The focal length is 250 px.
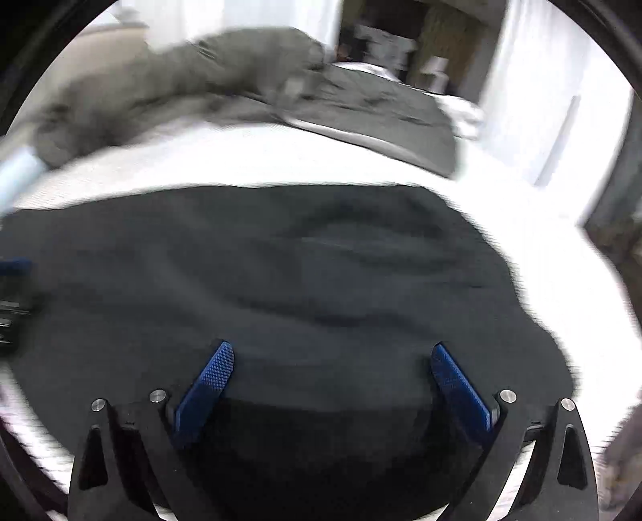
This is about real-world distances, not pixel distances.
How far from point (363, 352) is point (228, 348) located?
0.205 ft

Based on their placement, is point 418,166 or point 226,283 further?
point 418,166

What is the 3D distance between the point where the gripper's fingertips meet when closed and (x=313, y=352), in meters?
0.02

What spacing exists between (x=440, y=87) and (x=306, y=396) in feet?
7.88

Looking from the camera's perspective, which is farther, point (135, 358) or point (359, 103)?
point (359, 103)

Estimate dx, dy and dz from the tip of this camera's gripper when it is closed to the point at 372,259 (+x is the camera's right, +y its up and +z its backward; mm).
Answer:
(26, 44, -22)

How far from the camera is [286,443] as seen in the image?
8.3cm

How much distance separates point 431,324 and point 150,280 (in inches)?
6.62

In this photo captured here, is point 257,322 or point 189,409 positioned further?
point 257,322

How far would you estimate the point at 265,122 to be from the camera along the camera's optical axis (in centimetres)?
50.1

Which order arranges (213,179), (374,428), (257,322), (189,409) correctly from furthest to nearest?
(213,179)
(257,322)
(374,428)
(189,409)

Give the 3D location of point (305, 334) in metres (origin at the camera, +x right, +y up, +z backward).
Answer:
(-0.011, -0.031, -0.118)

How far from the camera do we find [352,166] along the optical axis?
34.6 centimetres

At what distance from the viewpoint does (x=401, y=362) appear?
11.0 centimetres

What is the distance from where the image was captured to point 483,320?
0.422ft

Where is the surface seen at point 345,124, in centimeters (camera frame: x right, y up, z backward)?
(3.5, 29.7, -43.5)

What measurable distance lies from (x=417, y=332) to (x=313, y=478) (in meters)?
0.09

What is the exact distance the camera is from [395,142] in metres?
0.39

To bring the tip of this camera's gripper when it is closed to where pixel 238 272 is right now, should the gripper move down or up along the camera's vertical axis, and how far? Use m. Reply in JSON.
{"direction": "up", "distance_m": 0.036}

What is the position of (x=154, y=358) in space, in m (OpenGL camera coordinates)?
(-0.086, -0.043, -0.096)

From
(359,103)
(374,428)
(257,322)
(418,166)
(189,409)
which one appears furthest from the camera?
(359,103)

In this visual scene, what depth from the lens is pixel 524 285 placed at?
0.668 ft

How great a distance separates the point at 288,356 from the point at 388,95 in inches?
31.06

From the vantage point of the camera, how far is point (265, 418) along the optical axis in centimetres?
8.9

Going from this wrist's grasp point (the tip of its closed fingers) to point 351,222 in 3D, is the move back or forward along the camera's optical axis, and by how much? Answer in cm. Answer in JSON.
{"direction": "forward", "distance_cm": 4.0}

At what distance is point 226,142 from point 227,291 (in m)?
0.39

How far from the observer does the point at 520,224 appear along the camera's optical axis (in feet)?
0.96
